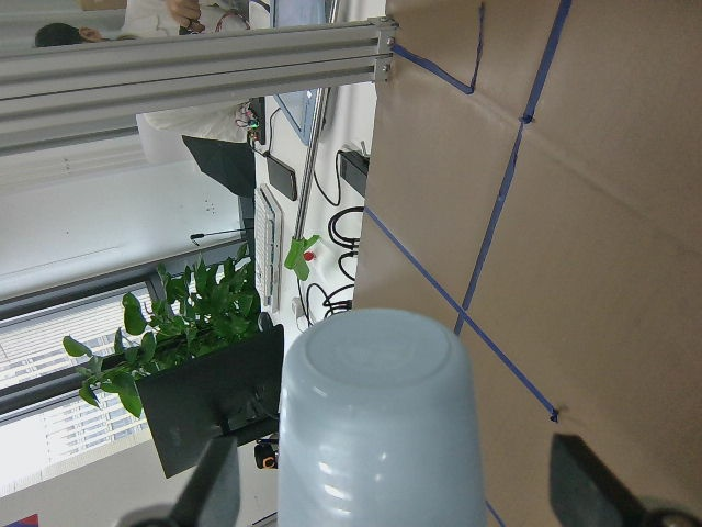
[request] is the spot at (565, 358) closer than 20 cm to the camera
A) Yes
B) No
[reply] B
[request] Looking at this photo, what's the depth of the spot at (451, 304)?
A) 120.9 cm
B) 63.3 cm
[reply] B
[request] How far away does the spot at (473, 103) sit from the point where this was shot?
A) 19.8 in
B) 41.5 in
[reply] A
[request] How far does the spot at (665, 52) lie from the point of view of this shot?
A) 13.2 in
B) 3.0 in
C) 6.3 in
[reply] A
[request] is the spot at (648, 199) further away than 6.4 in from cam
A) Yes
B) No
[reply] A
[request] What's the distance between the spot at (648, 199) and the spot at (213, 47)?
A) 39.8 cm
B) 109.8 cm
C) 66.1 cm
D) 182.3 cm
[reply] A
